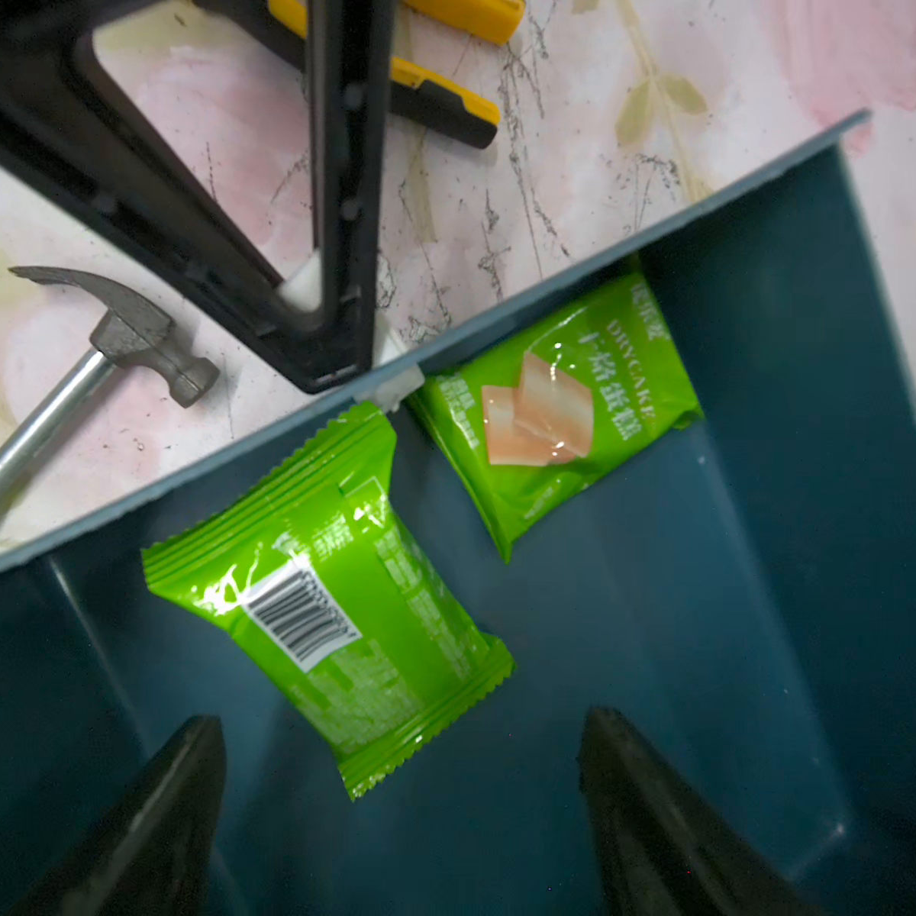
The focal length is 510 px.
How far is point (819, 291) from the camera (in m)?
0.110
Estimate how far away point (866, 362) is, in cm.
10.7
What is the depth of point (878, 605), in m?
0.129
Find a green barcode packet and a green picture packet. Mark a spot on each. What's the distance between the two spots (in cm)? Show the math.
Green barcode packet: at (330, 603), depth ≈ 10.3 cm
Green picture packet: at (553, 413), depth ≈ 13.0 cm
Offset in the image plane ≈ 6.5 cm
Depth offset = 13.0 - 10.3 = 2.7 cm
Total distance = sqrt(offset in the image plane^2 + depth offset^2) = sqrt(6.5^2 + 2.7^2) = 7.0 cm
